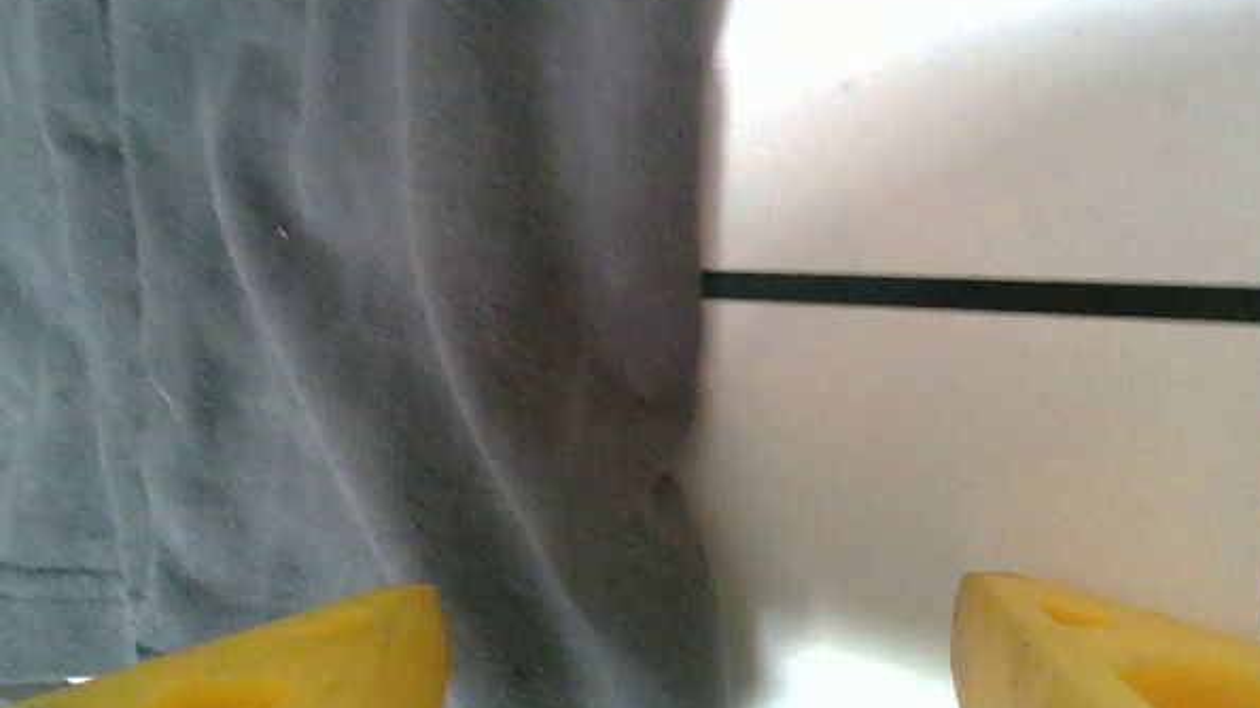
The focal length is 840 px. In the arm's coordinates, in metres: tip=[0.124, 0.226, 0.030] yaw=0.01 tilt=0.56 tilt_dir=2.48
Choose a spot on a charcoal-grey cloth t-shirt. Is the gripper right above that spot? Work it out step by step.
Charcoal-grey cloth t-shirt: at (355, 62)
Going straight down, the gripper lands at: (762, 558)
Error right in the picture ≈ -0.060 m
Error up in the picture ≈ 0.069 m
Picture right, in the arm's axes = (cos(yaw), sin(yaw)) = (cos(0.01), sin(0.01)) = (1.000, 0.010)
Picture up, in the arm's axes = (-sin(yaw), cos(yaw)) = (-0.010, 1.000)
Move = error right × picture right + error up × picture up = -0.060 × (1.000, 0.010) + 0.069 × (-0.010, 1.000) = (-0.061, 0.068) m
Goal = tip + move = (0.124, 0.226) + (-0.061, 0.068) = (0.063, 0.294) m
Length of the move = √((-0.061)² + 0.068²) = 0.091 m
Lined up (within 0.02 m)? 0.091 ≥ 0.02, so no
